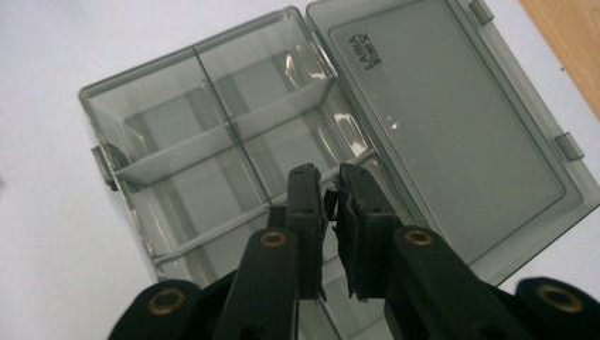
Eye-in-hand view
Q: Need to know if the spot at <99, 78> is further from the camera than the spot at <541, 40>. Answer yes or no.
A: no
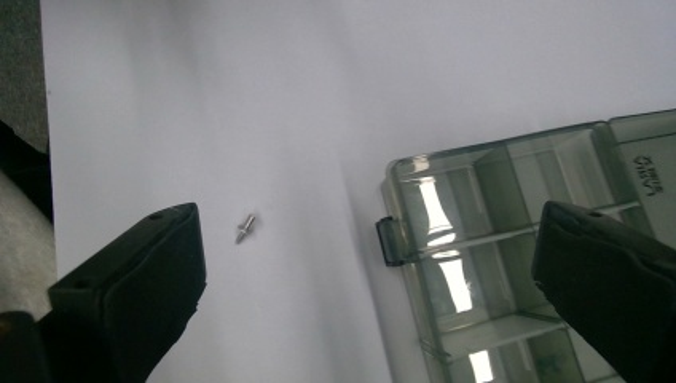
Q: Need to know if the spot at <279, 131> is further from the camera than the spot at <522, 201>. Answer yes or no.
A: yes
